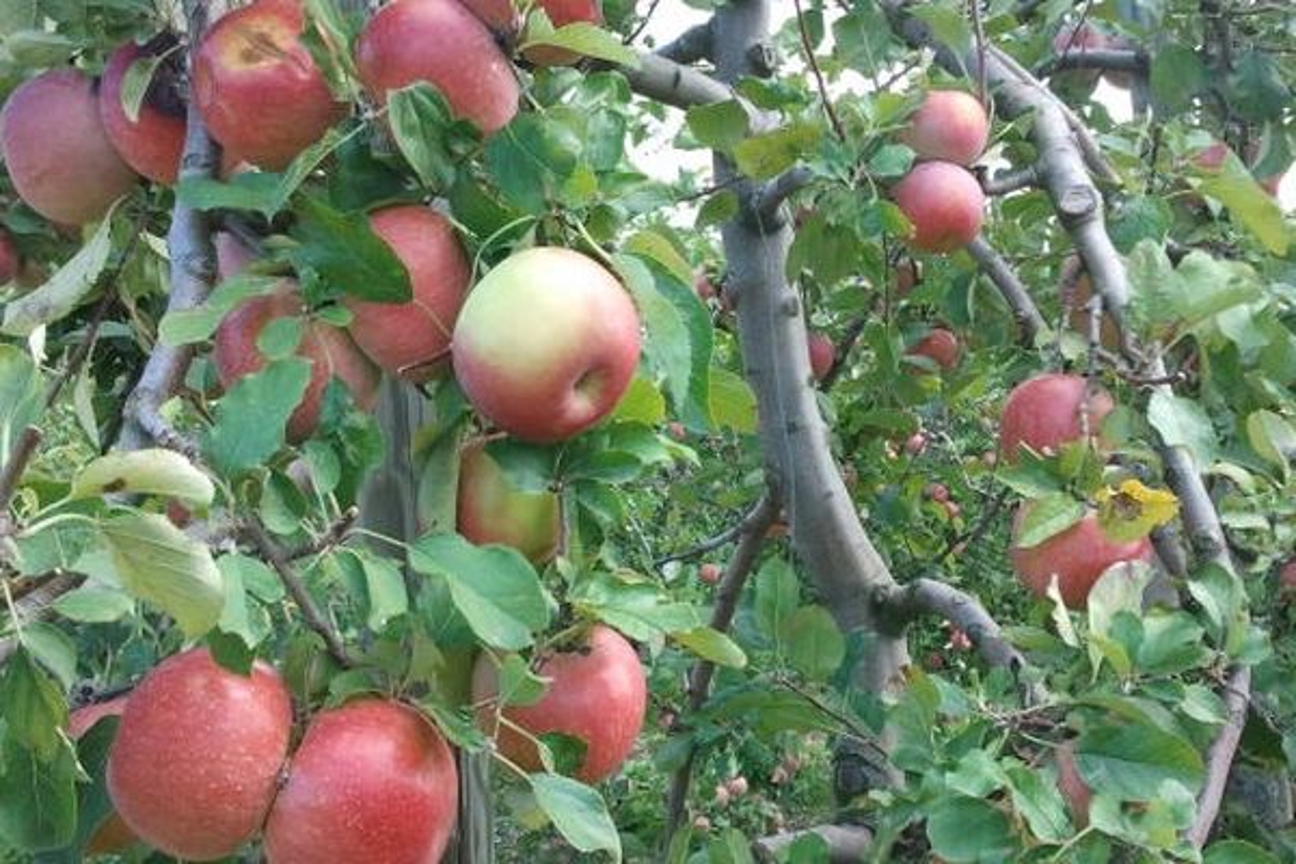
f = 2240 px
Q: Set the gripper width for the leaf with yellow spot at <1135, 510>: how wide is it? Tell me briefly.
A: Around 1.4 inches across.
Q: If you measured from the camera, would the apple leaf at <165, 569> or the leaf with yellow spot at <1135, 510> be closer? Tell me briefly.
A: The apple leaf.
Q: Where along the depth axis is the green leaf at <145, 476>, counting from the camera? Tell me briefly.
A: Roughly 39.0 inches.
